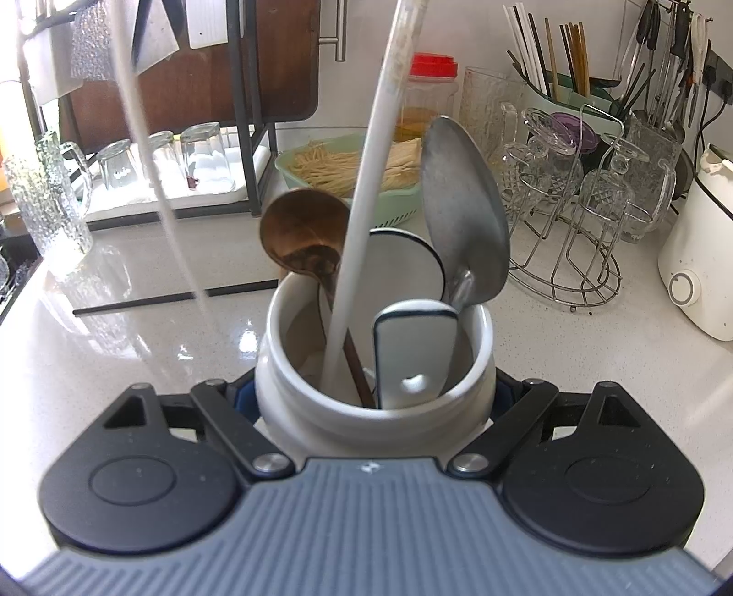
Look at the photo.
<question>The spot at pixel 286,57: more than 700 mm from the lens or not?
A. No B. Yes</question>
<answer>A. No</answer>
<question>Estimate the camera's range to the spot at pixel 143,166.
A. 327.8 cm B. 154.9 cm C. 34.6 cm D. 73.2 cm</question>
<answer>C. 34.6 cm</answer>
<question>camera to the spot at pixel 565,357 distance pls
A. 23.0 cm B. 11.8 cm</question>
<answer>A. 23.0 cm</answer>
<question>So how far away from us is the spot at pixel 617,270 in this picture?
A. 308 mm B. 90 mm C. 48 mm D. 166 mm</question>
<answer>A. 308 mm</answer>
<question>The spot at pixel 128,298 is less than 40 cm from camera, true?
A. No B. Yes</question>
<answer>B. Yes</answer>
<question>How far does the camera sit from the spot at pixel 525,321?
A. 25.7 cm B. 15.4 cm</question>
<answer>A. 25.7 cm</answer>
